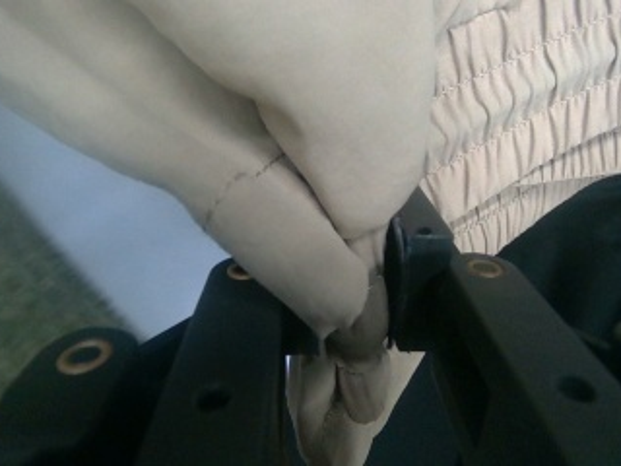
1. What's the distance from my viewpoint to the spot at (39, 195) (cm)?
16.9 cm.
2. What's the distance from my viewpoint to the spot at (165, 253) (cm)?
18.0 cm.
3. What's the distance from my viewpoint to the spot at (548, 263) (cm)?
24.8 cm.
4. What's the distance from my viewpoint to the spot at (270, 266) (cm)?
7.5 cm.
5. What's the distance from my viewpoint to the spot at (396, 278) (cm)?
8.4 cm.
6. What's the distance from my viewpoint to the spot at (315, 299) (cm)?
7.6 cm.
